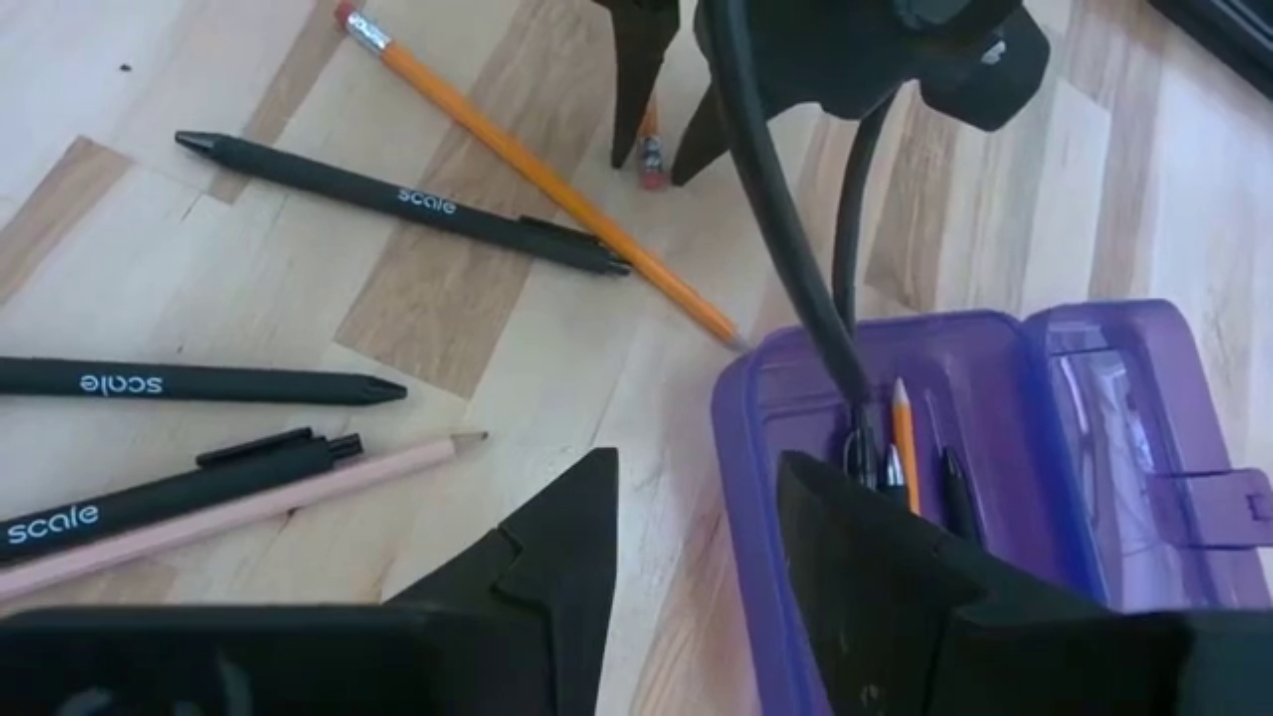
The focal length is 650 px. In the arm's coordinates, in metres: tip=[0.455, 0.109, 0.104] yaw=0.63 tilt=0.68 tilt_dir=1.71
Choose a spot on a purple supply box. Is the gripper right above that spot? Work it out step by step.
Purple supply box: at (1116, 428)
Where the gripper would land: (545, 490)
Error right in the image: about 0.294 m
Error up in the image: about 0.035 m
Image right, in the arm's axes = (cos(yaw), sin(yaw)) = (cos(0.63), sin(0.63)) = (0.808, 0.589)
Image up, in the arm's axes = (-sin(yaw), cos(yaw)) = (-0.589, 0.808)
Move = error right * image right + error up * image up = 0.294 * (0.808, 0.589) + 0.035 * (-0.589, 0.808) = (0.217, 0.201) m
New position = tip + move = (0.455, 0.109) + (0.217, 0.201) = (0.672, 0.310) m
Distance to move = sqrt(0.217^2 + 0.201^2) = 0.296 m
Lined up (within 0.02 m)? 0.296 >= 0.02, so no
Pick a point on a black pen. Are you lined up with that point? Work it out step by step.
Black pen: at (528, 235)
Where the gripper would land: (545, 490)
Error right in the image: about -0.012 m
Error up in the image: about 0.085 m
Image right, in the arm's axes = (cos(yaw), sin(yaw)) = (cos(0.63), sin(0.63)) = (0.808, 0.589)
Image up, in the arm's axes = (-sin(yaw), cos(yaw)) = (-0.589, 0.808)
Move = error right * image right + error up * image up = -0.012 * (0.808, 0.589) + 0.085 * (-0.589, 0.808) = (-0.060, 0.062) m
New position = tip + move = (0.455, 0.109) + (-0.060, 0.062) = (0.395, 0.171) m
Distance to move = sqrt((-0.060)^2 + 0.062^2) = 0.086 m
Lined up (within 0.02 m)? 0.086 >= 0.02, so no
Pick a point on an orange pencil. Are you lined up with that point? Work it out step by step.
Orange pencil: at (904, 420)
Where the gripper would land: (545, 490)
Error right in the image: about 0.145 m
Error up in the image: about 0.029 m
Image right, in the arm's axes = (cos(yaw), sin(yaw)) = (cos(0.63), sin(0.63)) = (0.808, 0.589)
Image up, in the arm's axes = (-sin(yaw), cos(yaw)) = (-0.589, 0.808)
Move = error right * image right + error up * image up = 0.145 * (0.808, 0.589) + 0.029 * (-0.589, 0.808) = (0.100, 0.109) m
New position = tip + move = (0.455, 0.109) + (0.100, 0.109) = (0.555, 0.218) m
Distance to move = sqrt(0.100^2 + 0.109^2) = 0.148 m
Lined up (within 0.02 m)? 0.148 >= 0.02, so no
